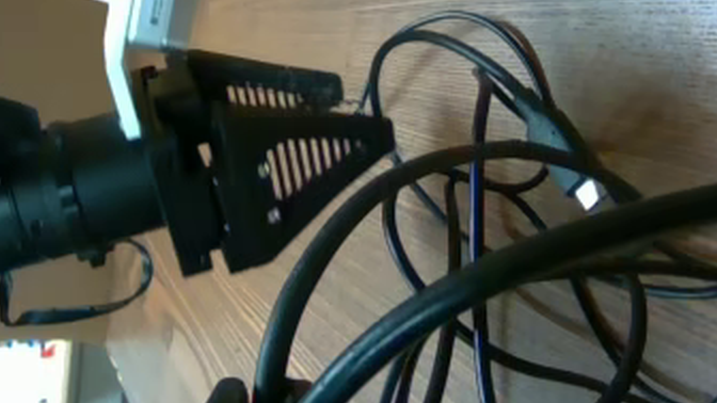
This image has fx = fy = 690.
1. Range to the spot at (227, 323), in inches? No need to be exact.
23 in.
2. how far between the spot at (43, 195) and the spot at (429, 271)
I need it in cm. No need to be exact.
Estimated: 19 cm.
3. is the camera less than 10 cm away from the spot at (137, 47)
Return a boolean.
False
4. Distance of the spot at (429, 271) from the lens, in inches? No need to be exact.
I'd say 14 in.
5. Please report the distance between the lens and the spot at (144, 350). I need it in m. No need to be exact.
The depth is 0.84 m.
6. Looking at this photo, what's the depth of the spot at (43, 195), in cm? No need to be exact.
It's 25 cm away.
